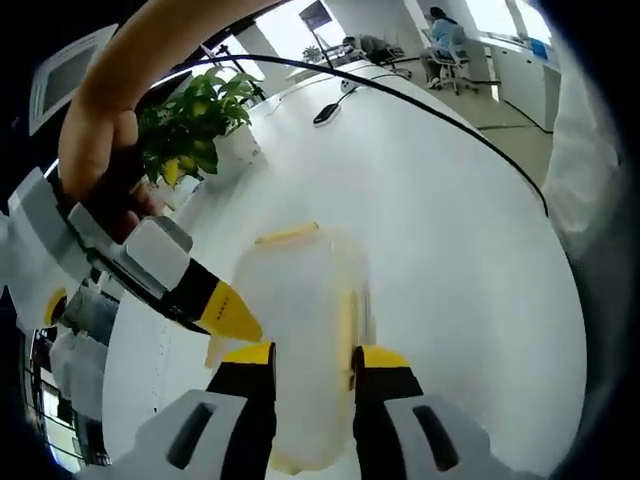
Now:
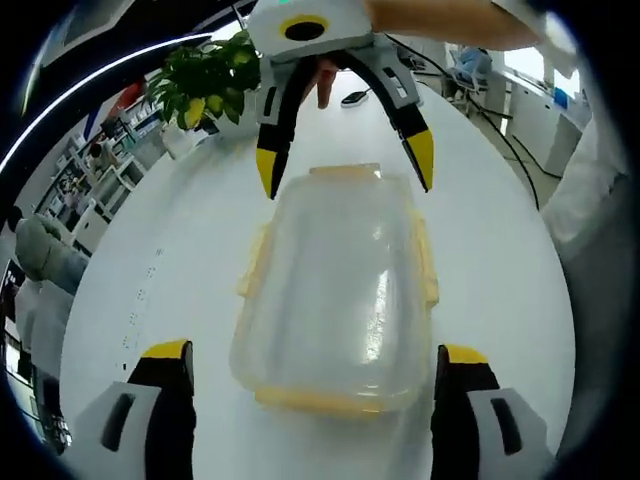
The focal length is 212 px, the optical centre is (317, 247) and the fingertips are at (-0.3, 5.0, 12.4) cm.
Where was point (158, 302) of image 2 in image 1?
[174, 356]
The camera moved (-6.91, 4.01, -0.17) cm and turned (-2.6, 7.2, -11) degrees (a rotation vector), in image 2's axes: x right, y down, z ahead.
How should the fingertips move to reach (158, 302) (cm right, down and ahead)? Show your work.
Same point in image 1: (174, 356)
Lens distortion: too large to triangulate
Depth by eye ≈ 23.4 cm
Right of the camera ≈ -22.9 cm
Down from the camera ≈ 8.0 cm
Offset = (right, down, depth) - fingertips = (-22.9, 8.0, 23.4) - (-0.3, 5.0, 12.4) = (-22.6, 3.0, 11.0) cm
Between the fingers? no
